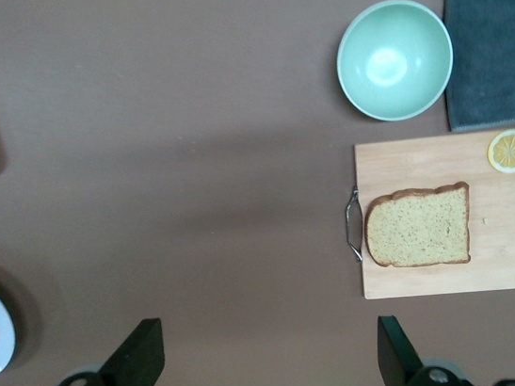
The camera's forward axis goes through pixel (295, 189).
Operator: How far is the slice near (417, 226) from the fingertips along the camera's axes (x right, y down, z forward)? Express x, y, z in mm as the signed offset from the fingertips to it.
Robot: (182, -9, 344)
